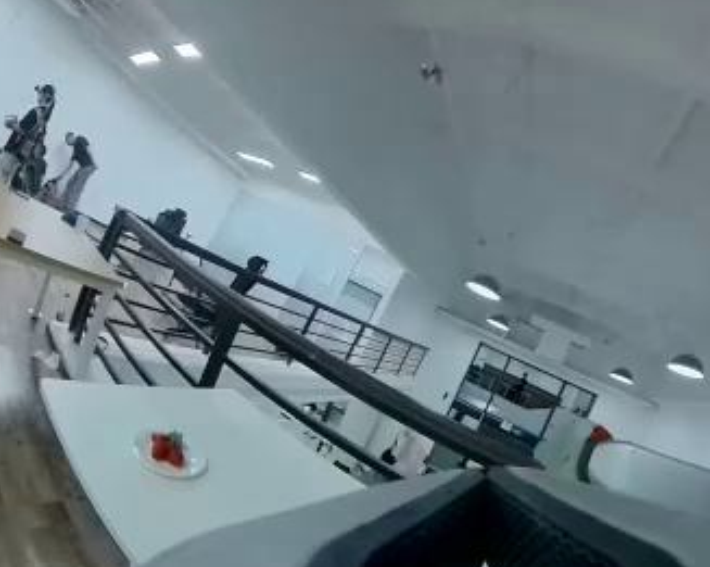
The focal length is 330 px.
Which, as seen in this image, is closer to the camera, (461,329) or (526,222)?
(526,222)

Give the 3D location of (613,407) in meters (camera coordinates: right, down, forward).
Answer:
(5.671, 2.876, 5.521)

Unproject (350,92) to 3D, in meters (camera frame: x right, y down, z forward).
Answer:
(-0.137, -1.837, 3.094)

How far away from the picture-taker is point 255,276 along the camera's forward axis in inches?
138.59

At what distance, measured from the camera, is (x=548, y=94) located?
2.431m

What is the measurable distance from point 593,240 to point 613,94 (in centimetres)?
211.4

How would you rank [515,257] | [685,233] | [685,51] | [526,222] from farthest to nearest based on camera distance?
[515,257], [526,222], [685,233], [685,51]

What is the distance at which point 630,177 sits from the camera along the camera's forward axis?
2451 millimetres

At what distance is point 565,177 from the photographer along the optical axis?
3.058 metres

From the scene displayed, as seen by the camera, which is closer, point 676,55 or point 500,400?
point 676,55

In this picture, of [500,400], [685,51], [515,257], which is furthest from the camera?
[500,400]

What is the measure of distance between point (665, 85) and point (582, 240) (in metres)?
2.441

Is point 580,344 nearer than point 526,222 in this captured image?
No

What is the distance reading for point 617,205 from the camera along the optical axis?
2.823m

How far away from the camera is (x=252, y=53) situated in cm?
239.3

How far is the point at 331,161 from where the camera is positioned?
351.0 centimetres

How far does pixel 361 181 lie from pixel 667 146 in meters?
3.271

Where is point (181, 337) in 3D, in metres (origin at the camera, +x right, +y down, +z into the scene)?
(-1.783, 0.512, 3.421)

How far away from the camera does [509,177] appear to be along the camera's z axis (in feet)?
11.974

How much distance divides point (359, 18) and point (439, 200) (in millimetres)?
2947

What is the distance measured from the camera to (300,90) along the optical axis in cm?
281.5

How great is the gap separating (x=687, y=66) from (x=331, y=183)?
11.463 feet

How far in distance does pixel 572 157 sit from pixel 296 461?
139.76 inches
